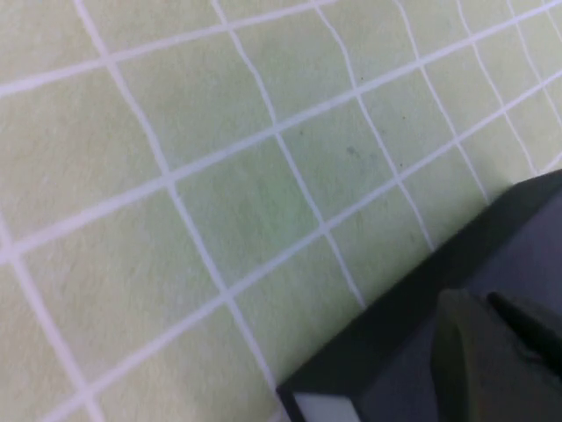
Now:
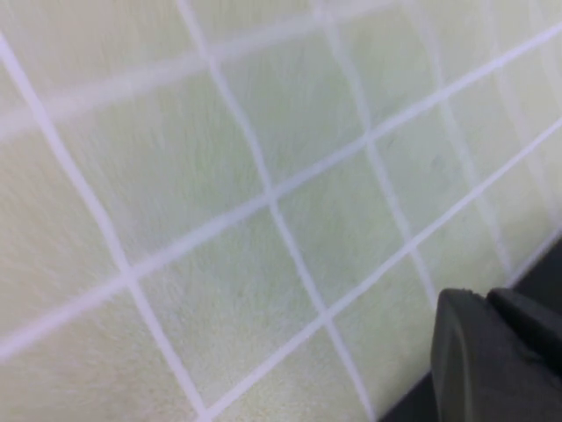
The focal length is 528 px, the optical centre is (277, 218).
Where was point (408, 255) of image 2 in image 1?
[322, 237]
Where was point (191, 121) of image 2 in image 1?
[82, 110]
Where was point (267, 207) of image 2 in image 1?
[165, 188]
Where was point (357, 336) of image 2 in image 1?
[262, 313]
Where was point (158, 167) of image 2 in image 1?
[47, 152]
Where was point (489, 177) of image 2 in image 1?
[413, 164]
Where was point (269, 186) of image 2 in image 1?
[166, 171]
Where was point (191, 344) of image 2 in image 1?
[81, 316]
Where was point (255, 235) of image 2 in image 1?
[152, 216]
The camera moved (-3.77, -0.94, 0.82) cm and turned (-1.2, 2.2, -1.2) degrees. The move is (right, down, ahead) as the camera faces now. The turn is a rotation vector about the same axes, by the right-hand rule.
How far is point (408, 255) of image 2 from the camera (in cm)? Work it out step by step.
Match in image 1: (322, 237)
Lens distortion: small
Corrected for the turn = (322, 237) rotated by (1.2, -2.2, 1.2) degrees = (301, 227)
Parallax in x = 301 - 408 = -107 px
Pixels from centre = 301 - 277 = 24 px
Depth = (focal length * move right - pixels from centre * move ahead) / parallax = (528 * (-3.77) - 24 * 0.82) / (-107) = (-1990.56 - 19.68) / (-107) = -2010.24 / (-107) = 18.8 cm
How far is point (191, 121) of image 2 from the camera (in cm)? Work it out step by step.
Match in image 1: (82, 110)
Lens distortion: small
Corrected for the turn = (82, 110) rotated by (1.2, -2.2, 1.2) degrees = (60, 92)
Parallax in x = 60 - 191 = -131 px
Pixels from centre = 60 - 277 = -217 px
Depth = (focal length * move right - pixels from centre * move ahead) / parallax = (528 * (-3.77) - (-217) * 0.82) / (-131) = (-1990.56 - (-177.94)) / (-131) = -1812.62 / (-131) = 13.8 cm
